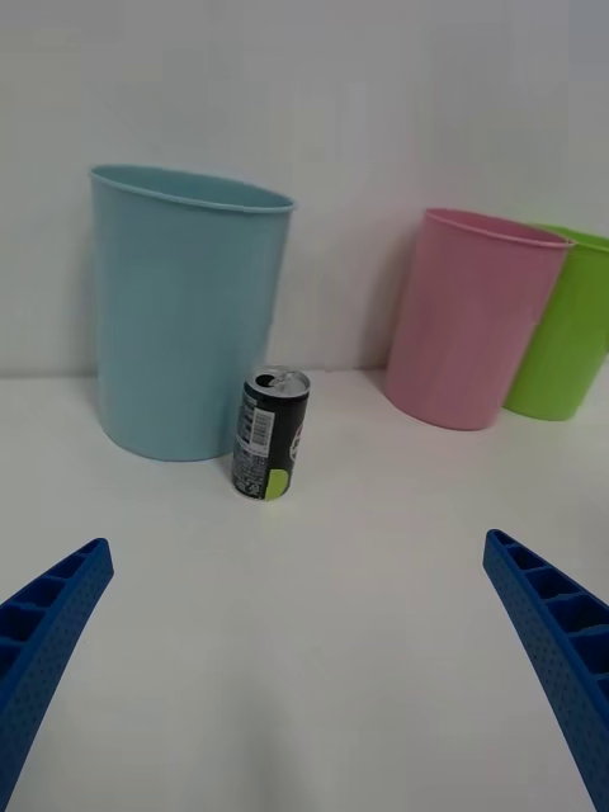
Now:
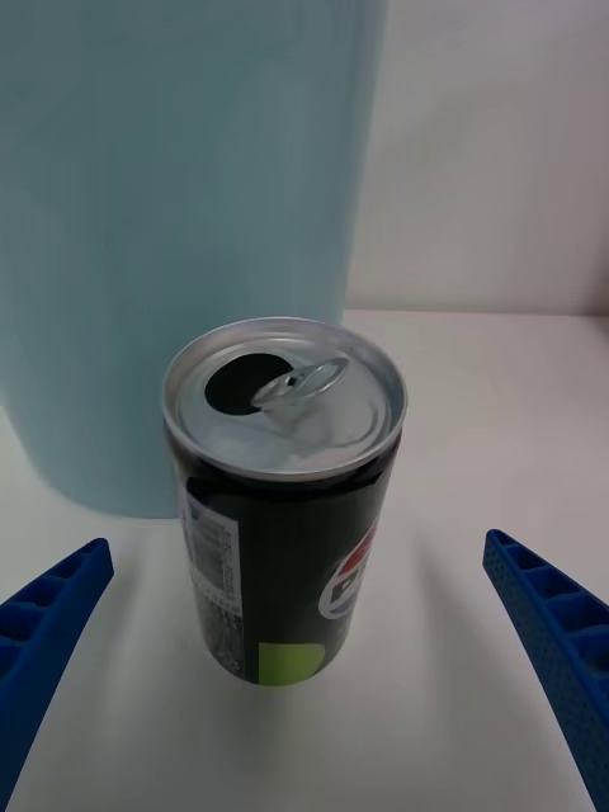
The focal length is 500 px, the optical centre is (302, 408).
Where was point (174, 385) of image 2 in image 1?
[249, 381]
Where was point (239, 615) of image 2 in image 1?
[266, 457]
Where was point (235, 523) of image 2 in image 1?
[273, 413]
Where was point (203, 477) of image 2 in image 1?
[266, 401]
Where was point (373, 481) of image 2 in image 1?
[306, 401]
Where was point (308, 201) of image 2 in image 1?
[264, 327]
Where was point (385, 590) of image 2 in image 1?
[299, 471]
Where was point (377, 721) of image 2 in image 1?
[308, 501]
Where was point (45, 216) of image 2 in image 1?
[195, 335]
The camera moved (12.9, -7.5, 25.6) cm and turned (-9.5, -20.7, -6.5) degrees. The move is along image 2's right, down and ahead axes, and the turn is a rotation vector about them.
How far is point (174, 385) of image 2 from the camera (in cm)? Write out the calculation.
Match in image 1: (249, 381)
Lens distortion: small
Corrected for the turn = (249, 381) rotated by (9.5, 20.7, 6.5) degrees = (442, 298)
Shift in x = 442 - 174 = 268 px
Pixels from centre = 442 - 302 = 140 px
Depth = (focal length × move right - pixels from centre × move ahead) / shift = (500 × 12.9 - 140 × 25.6) / 268 = (6450 - 3584) / 268 = 2866 / 268 = 10.7 cm
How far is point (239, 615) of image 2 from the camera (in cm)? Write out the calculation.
Match in image 1: (266, 457)
Lens distortion: small
Corrected for the turn = (266, 457) rotated by (9.5, 20.7, 6.5) degrees = (450, 380)
Shift in y = 380 - 615 = -235 px
Pixels from centre = 380 - 408 = -28 px
Depth = (focal length × move down - pixels from centre × move ahead) / shift = (500 × (-7.5) - (-28) × 25.6) / (-235) = (-3750 - (-716.8)) / (-235) = -3033.2 / (-235) = 12.9 cm
